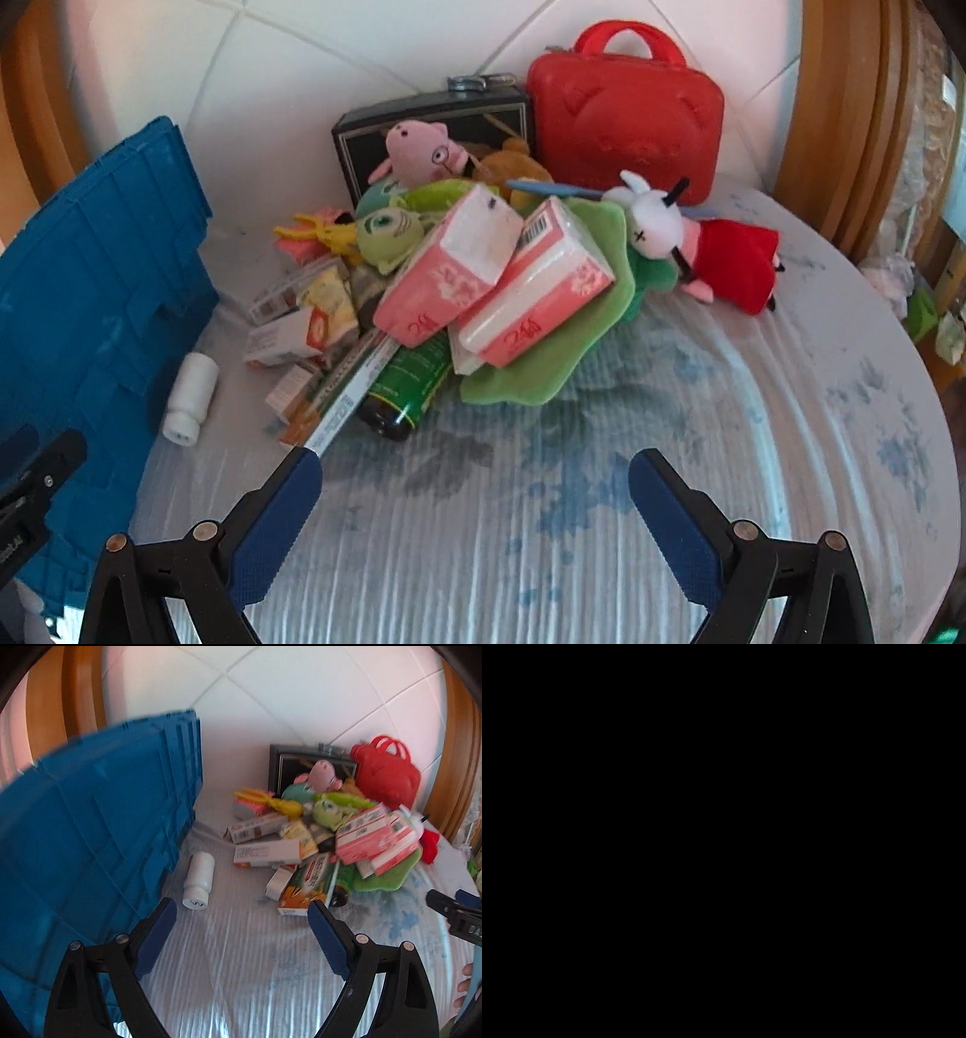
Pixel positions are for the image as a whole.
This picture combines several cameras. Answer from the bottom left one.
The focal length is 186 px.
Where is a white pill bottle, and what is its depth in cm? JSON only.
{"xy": [198, 881], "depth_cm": 30.2}
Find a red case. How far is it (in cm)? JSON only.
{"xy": [387, 772], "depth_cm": 41.8}
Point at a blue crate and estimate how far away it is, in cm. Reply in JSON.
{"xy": [91, 841], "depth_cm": 10.9}
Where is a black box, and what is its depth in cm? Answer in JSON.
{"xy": [280, 766], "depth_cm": 47.5}
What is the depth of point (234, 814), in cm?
52.4
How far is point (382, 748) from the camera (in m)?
0.408
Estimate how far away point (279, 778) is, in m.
0.502
